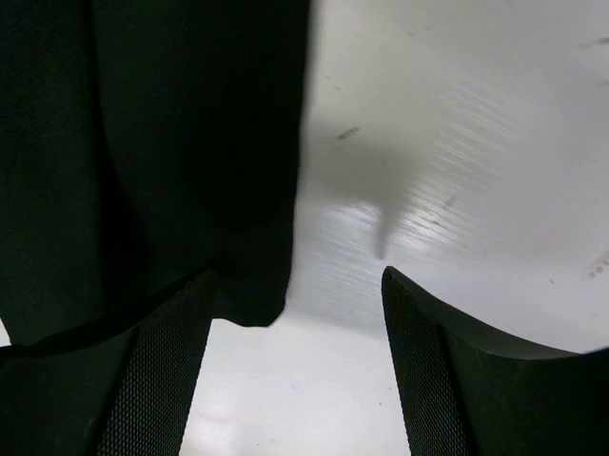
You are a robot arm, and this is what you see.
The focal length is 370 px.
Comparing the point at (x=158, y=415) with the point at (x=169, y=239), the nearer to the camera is the point at (x=158, y=415).
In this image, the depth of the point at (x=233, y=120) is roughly 4.8 in.
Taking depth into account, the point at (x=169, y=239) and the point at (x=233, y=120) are 2.2 in apart.
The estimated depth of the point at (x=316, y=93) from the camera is 4.7 in.
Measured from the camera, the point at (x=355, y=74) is 4.5 in away.
